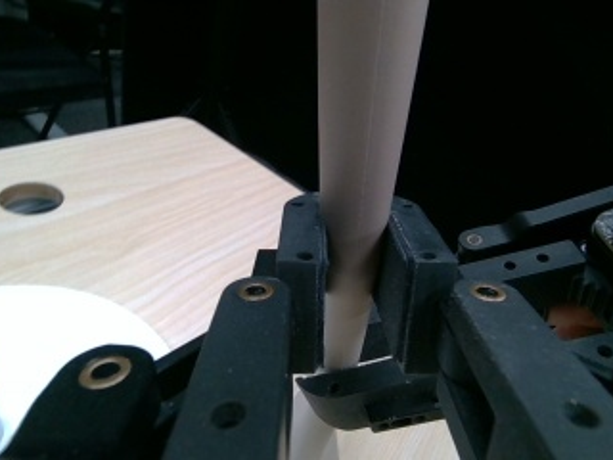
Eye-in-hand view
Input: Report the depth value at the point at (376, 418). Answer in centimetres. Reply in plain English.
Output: From the viewpoint of this photo, the point at (376, 418) is 11.8 centimetres away.
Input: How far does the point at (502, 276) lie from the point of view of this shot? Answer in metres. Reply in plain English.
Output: The point at (502, 276) appears at a camera distance of 0.131 metres.
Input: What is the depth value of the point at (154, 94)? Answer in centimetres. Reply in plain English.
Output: The distance between the lens and the point at (154, 94) is 141.7 centimetres.
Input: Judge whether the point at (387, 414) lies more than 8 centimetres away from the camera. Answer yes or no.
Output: yes
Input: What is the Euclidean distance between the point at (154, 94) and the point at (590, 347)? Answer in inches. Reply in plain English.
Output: The point at (590, 347) lies at a distance from the point at (154, 94) of about 59.8 inches.
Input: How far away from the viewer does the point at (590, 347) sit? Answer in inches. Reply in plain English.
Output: In camera coordinates, the point at (590, 347) has a depth of 4.0 inches.
